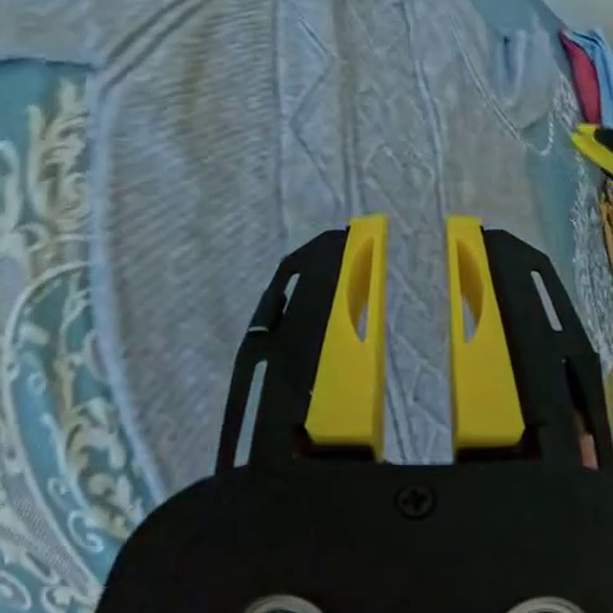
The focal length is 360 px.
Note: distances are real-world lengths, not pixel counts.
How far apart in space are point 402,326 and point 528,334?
0.566ft

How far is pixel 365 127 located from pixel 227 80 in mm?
104

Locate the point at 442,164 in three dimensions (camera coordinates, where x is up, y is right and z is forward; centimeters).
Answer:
(12.0, 11.3, 26.8)

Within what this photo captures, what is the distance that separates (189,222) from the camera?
0.18 m

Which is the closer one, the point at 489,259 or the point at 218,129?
the point at 489,259

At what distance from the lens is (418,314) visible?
0.823ft

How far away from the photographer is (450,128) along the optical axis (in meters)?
0.28

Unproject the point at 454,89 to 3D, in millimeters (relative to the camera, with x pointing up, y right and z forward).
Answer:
(211, 136, 280)

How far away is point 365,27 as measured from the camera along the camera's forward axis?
0.752 ft

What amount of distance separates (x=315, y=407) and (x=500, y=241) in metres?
0.07

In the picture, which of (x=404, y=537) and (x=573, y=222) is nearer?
(x=404, y=537)

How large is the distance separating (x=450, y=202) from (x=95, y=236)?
10.10 inches

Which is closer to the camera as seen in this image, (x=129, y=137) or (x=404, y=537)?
(x=404, y=537)

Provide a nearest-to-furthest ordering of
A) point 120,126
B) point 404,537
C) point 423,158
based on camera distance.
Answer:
point 404,537
point 120,126
point 423,158

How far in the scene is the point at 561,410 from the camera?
0.191 ft

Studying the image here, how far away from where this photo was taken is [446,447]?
25.7 cm

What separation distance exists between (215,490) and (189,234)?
0.475 feet

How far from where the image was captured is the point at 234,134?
0.19 m

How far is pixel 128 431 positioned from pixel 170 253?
89 millimetres

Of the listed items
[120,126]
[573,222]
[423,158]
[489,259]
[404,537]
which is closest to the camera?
[404,537]

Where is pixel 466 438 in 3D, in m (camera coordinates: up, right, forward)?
(-0.027, 0.029, 0.062)

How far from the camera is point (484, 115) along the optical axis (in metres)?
0.30

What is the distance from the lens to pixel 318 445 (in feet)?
0.23
